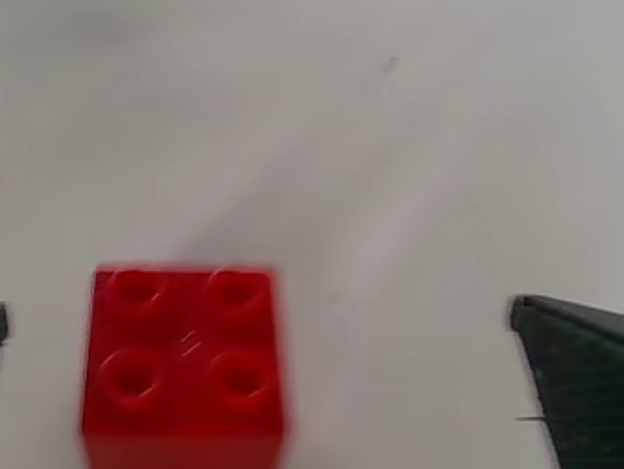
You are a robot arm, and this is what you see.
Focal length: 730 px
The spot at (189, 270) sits 121 mm from the camera.
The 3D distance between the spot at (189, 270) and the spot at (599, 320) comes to 63 mm.
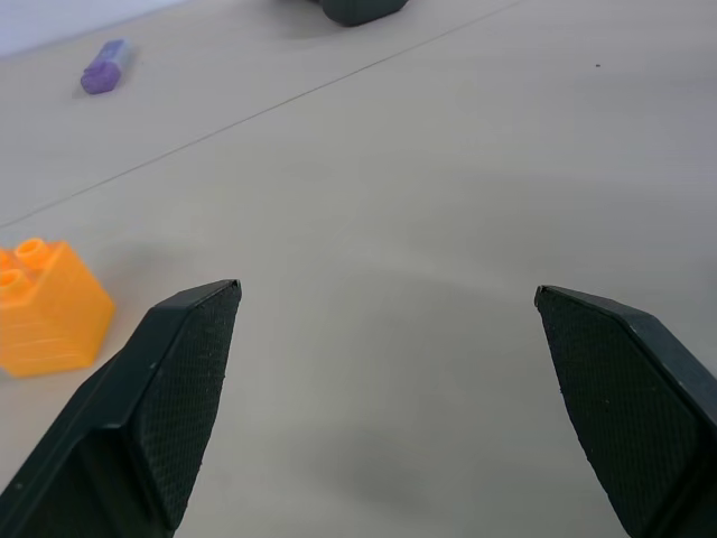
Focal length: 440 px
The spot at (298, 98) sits 331 mm from the camera.
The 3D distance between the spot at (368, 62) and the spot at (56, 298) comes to 295 mm.
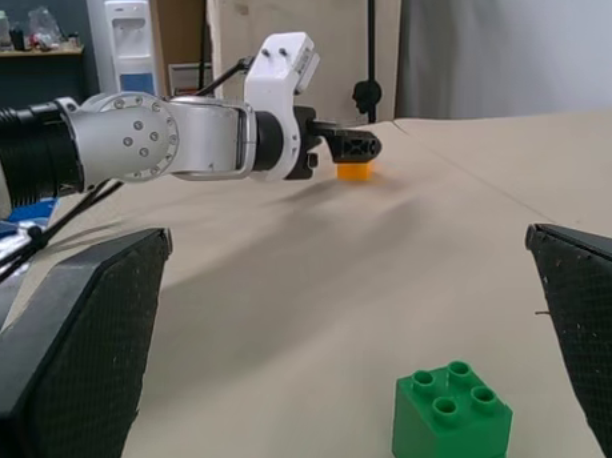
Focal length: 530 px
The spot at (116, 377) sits 79 mm from the camera.
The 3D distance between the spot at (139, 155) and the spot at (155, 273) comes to 250 mm.
